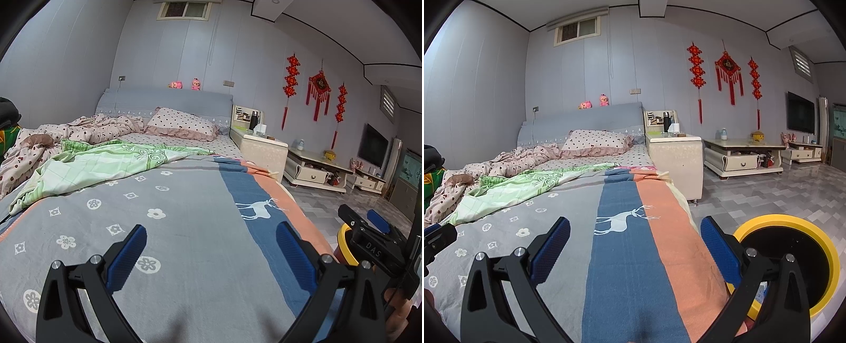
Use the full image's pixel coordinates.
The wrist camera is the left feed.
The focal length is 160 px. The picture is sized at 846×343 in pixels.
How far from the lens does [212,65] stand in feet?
6.53

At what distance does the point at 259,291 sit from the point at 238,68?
2.62 metres

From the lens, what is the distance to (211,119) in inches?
77.58

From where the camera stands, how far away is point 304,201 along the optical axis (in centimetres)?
173.4

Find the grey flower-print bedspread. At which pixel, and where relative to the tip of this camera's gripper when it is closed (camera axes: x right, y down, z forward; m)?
[164,237], offset (-0.100, 0.087, 0.188)

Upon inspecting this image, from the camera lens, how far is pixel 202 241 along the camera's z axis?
1.074 ft

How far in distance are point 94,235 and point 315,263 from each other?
373 mm

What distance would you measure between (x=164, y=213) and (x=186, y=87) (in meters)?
2.28

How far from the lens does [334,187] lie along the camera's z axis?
211.3 cm

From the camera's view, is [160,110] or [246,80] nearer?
[160,110]

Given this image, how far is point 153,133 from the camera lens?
1585 mm

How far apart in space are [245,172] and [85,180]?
650 mm

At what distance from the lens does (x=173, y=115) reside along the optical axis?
5.660 feet

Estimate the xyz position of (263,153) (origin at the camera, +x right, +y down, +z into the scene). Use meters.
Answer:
(0.468, -0.232, 1.375)

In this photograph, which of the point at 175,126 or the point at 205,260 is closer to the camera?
the point at 205,260

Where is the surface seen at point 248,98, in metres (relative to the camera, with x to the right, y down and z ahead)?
(0.573, -1.241, 2.211)

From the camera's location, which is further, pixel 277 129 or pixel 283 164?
pixel 277 129

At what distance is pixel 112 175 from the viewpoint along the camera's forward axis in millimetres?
503
